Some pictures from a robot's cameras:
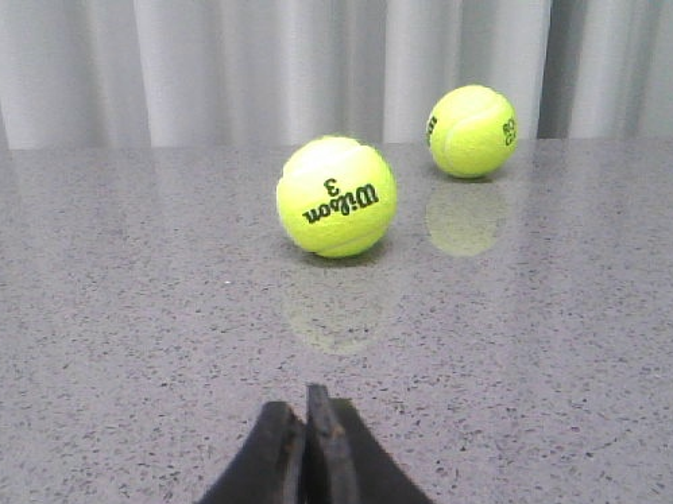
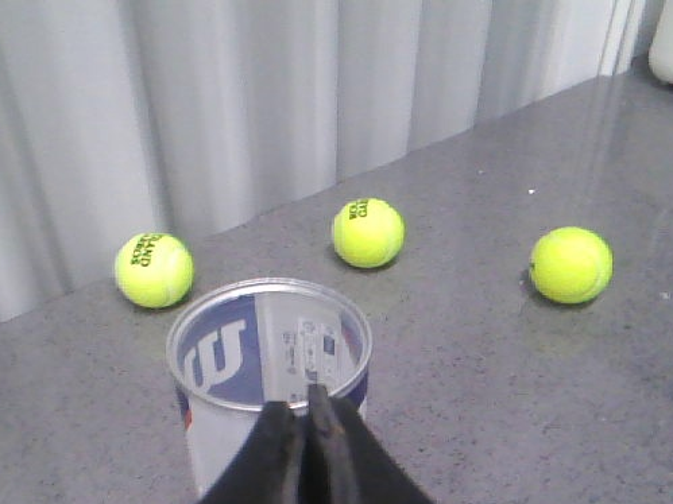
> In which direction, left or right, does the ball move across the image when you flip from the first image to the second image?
left
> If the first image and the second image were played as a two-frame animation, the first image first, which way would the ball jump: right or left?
left
